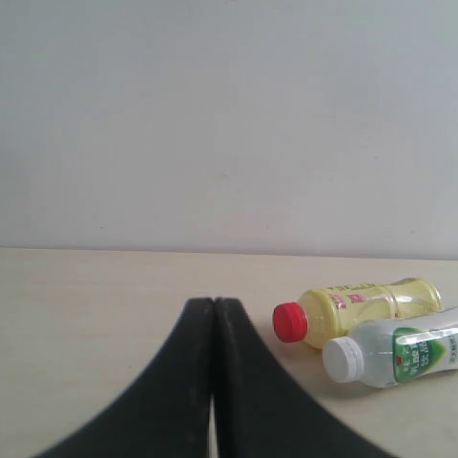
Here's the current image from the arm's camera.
(1) In the camera image, if the gripper moves a little to the left, is it moving toward or away from the yellow bottle at pixel (x=325, y=314)? Format: JSON
Solution: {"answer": "away from"}
(2) Counting sideways only, which of the white bottle at pixel (x=385, y=353) or the red cap at pixel (x=289, y=322) sits farther from the left side of the frame? Format: JSON
Solution: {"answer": "the white bottle"}
(3) From the camera's view, is the claim 'the red cap at pixel (x=289, y=322) is not right of the white bottle at pixel (x=385, y=353)' mistaken? Format: JSON
Solution: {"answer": "no"}
